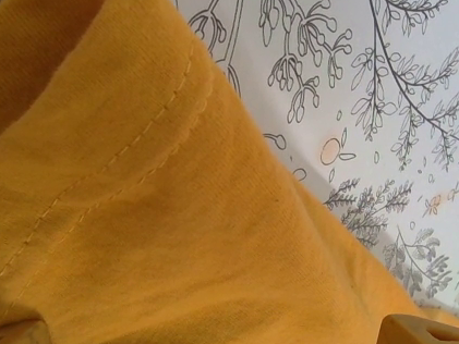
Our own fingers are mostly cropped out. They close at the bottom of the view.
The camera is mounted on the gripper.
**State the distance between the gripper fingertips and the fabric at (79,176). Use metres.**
The fabric at (79,176) is 0.046 metres away.

